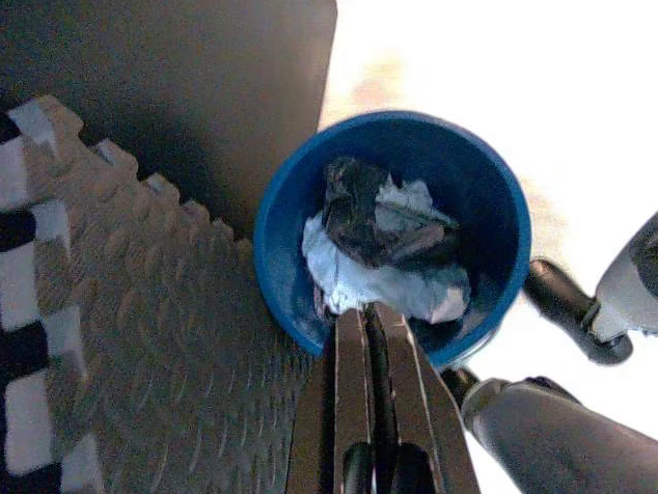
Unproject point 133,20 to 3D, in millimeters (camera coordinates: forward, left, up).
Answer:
(287, 132, 153)

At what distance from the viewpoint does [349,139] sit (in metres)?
0.49

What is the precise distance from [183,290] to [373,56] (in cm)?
64.0

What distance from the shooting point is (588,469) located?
0.761 ft

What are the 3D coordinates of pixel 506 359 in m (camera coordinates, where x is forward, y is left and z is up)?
(0.585, -0.245, -0.155)

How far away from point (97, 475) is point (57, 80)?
196 millimetres

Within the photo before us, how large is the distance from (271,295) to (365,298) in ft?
0.48

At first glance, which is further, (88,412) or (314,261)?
(314,261)

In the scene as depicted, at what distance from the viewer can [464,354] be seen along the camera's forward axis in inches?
16.07

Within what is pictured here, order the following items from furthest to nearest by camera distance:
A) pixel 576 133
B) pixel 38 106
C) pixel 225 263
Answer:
pixel 576 133 → pixel 225 263 → pixel 38 106

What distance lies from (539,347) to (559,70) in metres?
0.46

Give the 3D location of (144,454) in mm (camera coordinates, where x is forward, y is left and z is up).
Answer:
(189, 81, -92)

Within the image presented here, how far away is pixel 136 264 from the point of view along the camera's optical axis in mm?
234

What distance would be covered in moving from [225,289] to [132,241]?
0.13 meters

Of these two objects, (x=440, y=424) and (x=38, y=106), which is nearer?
(x=440, y=424)

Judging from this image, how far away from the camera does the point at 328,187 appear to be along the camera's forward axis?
0.53 meters

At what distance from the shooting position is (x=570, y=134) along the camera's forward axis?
2.176ft

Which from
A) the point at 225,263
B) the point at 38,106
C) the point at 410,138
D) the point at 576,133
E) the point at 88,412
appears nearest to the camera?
the point at 88,412

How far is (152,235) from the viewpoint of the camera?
0.26 m

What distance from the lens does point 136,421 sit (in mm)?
190

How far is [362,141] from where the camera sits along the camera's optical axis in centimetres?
50.2

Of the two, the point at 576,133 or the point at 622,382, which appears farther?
the point at 576,133

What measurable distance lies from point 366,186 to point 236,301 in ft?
0.75
